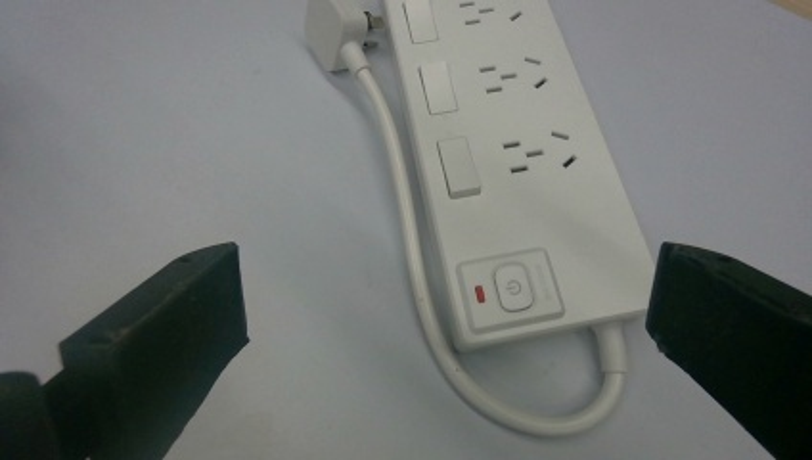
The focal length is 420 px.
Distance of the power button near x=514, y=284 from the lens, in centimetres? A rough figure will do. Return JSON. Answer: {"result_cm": 17}
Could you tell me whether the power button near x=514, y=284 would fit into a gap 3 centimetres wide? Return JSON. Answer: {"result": true}
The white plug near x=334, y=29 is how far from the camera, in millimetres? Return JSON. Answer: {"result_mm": 213}
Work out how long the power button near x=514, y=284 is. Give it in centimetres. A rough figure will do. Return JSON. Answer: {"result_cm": 2}
